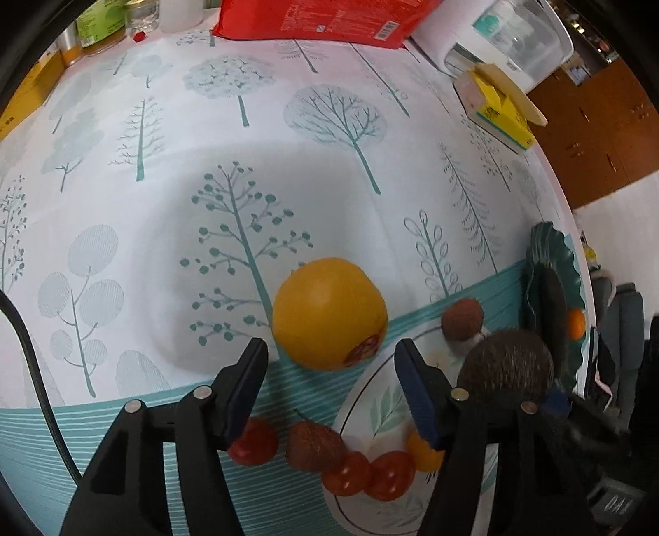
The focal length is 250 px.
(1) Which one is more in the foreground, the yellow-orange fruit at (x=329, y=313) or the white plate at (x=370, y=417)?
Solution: the yellow-orange fruit
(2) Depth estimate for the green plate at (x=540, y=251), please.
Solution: 0.210 m
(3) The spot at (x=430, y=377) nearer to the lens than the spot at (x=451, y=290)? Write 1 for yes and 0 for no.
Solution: 1
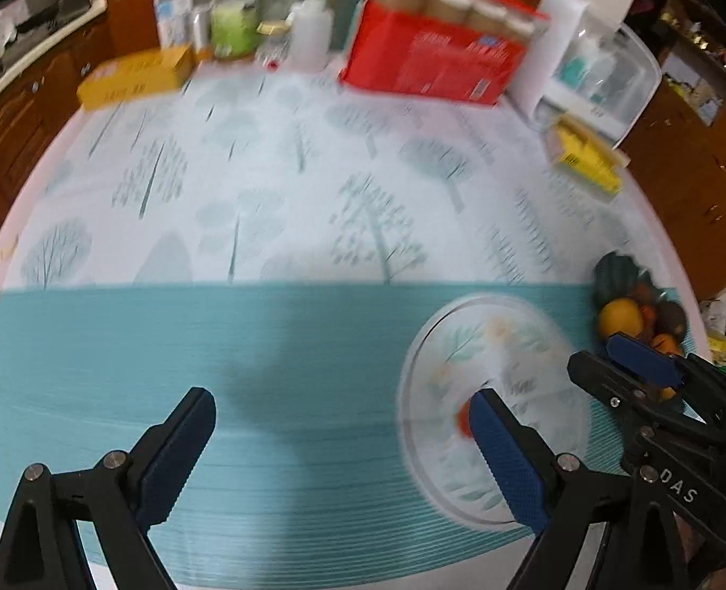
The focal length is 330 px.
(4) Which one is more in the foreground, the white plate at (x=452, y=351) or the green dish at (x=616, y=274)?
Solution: the white plate
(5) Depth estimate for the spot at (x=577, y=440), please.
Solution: 0.230 m
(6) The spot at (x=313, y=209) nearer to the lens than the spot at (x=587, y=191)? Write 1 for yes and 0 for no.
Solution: 1
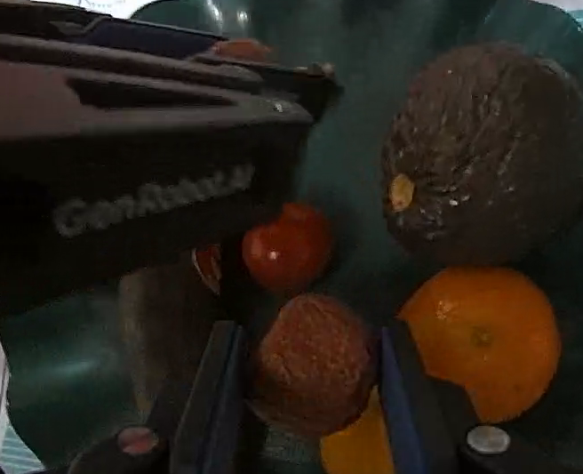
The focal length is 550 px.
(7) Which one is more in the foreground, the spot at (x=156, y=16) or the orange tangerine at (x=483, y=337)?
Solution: the orange tangerine at (x=483, y=337)
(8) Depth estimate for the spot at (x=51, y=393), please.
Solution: 0.178 m
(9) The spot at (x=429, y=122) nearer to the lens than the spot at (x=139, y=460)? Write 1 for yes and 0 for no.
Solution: 0
